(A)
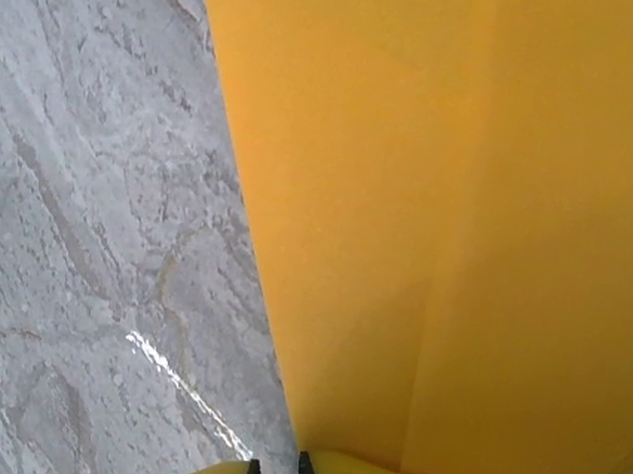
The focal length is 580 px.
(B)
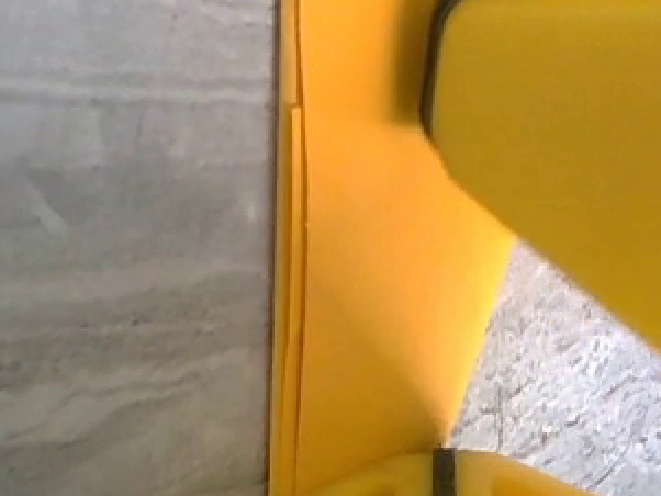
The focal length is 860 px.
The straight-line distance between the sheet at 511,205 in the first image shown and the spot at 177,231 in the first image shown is 6.0 cm.
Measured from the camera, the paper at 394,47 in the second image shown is 6.9 cm away.
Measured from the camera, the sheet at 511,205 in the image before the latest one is 7.0 cm away.
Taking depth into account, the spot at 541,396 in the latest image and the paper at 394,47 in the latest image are 6.0 cm apart.
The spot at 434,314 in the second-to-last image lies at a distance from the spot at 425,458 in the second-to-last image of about 2.1 cm.
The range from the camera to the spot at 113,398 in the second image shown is 6.5 cm.
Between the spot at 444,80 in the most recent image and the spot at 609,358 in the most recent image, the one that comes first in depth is the spot at 444,80 in the most recent image.
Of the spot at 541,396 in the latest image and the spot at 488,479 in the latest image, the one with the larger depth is the spot at 541,396 in the latest image.
